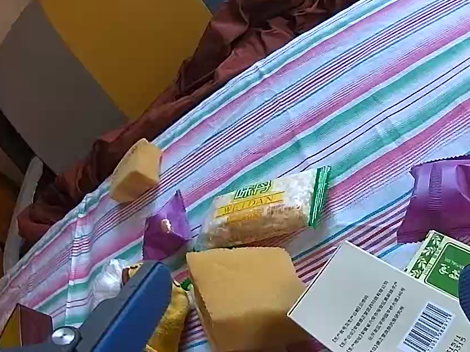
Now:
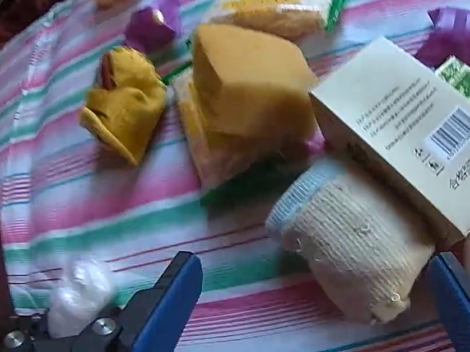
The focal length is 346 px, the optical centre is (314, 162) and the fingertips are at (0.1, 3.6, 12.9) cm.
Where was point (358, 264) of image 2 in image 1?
out of view
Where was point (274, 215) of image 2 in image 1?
out of view
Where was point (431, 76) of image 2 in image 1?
[399, 275]
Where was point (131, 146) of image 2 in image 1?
[164, 351]
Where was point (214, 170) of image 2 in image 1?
out of view
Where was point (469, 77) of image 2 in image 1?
[450, 249]
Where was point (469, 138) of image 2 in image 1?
[442, 332]
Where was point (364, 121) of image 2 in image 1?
[340, 338]
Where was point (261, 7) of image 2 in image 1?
[249, 212]
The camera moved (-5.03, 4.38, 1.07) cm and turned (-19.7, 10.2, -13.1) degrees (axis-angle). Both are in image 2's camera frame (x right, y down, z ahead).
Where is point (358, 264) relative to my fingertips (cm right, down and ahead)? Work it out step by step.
Same point in image 1: out of view, so can't triangulate
Depth ≈ 13.9 cm
Right of the camera ≈ 1.8 cm
Down from the camera ≈ 4.3 cm
From the fingertips = (right, down, depth) - fingertips = (1.8, 4.3, 13.9) - (0.1, 3.6, 12.9) = (1.7, 0.7, 1.0) cm
Would closing now pinch that exact spot? maybe
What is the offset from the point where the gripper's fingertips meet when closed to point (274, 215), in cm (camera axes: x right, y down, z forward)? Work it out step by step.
Same point in image 1: out of view, so can't triangulate
Depth ≈ 16.3 cm
Right of the camera = (x - centre x) × depth / focal length = (274 - 314) × 16.3 / 346 = -1.9 cm
Down from the camera = (y - centre y) × depth / focal length = (215 - 162) × 16.3 / 346 = 2.5 cm
From the fingertips = (right, down, depth) - fingertips = (-1.9, 2.5, 16.3) - (0.1, 3.6, 12.9) = (-2.0, -1.1, 3.4) cm
Would closing now pinch that exact spot? no
